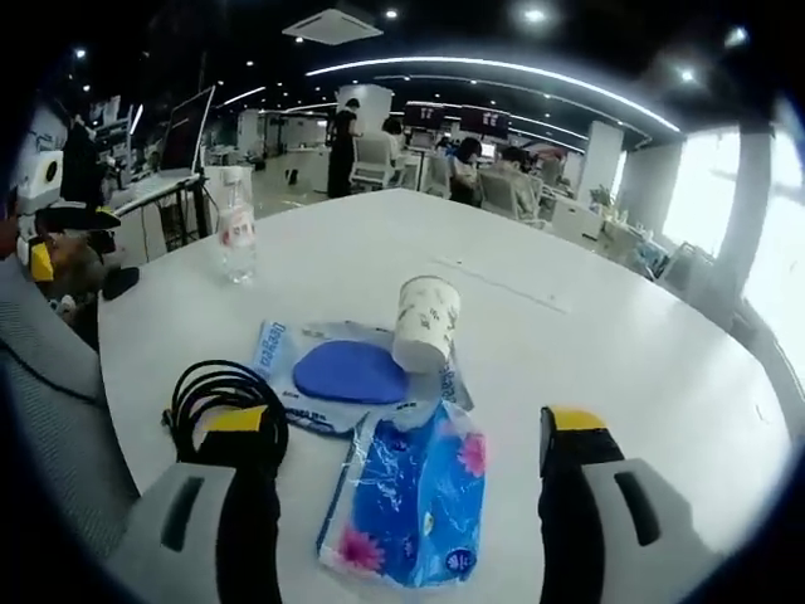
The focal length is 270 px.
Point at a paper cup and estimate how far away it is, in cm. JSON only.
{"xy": [429, 311], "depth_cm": 24.7}
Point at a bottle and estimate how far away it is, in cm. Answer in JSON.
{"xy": [235, 227], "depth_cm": 31.2}
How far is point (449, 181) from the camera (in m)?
2.296
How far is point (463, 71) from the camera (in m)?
3.519
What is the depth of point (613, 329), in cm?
39.4
